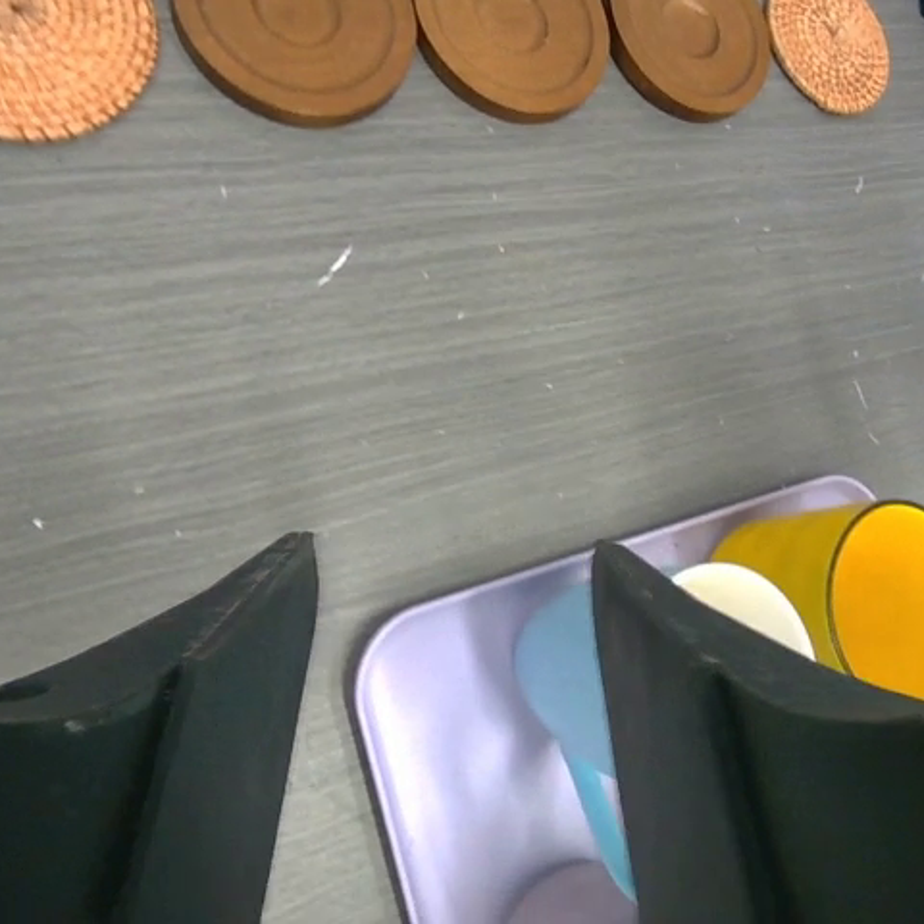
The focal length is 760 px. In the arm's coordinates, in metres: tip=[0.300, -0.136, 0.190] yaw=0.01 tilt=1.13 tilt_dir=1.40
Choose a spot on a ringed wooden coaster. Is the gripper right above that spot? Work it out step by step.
Ringed wooden coaster: at (305, 62)
Where the gripper would land: (302, 589)
Offset right in the image ≈ -0.016 m
Offset up in the image ≈ 0.230 m
Image right, in the arm's axes = (cos(yaw), sin(yaw)) = (cos(0.01), sin(0.01)) = (1.000, 0.010)
Image up, in the arm's axes = (-sin(yaw), cos(yaw)) = (-0.010, 1.000)
Move = offset right × image right + offset up × image up = -0.016 × (1.000, 0.010) + 0.230 × (-0.010, 1.000) = (-0.018, 0.230) m
Target = tip + move = (0.300, -0.136) + (-0.018, 0.230) = (0.282, 0.094) m
Distance to move = √((-0.018)² + 0.230²) = 0.231 m
Lined up (within 0.02 m)? 0.231 ≥ 0.02, so no
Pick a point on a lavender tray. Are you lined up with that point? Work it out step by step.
Lavender tray: at (472, 790)
Where the gripper would land: (302, 589)
Offset right in the image ≈ 0.076 m
Offset up in the image ≈ -0.082 m
Image right, in the arm's axes = (cos(yaw), sin(yaw)) = (cos(0.01), sin(0.01)) = (1.000, 0.010)
Image up, in the arm's axes = (-sin(yaw), cos(yaw)) = (-0.010, 1.000)
Move = offset right × image right + offset up × image up = 0.076 × (1.000, 0.010) + (-0.082) × (-0.010, 1.000) = (0.077, -0.081) m
Target = tip + move = (0.300, -0.136) + (0.077, -0.081) = (0.377, -0.217) m
Distance to move = √(0.077² + (-0.081)²) = 0.112 m
Lined up (within 0.02 m)? 0.112 ≥ 0.02, so no
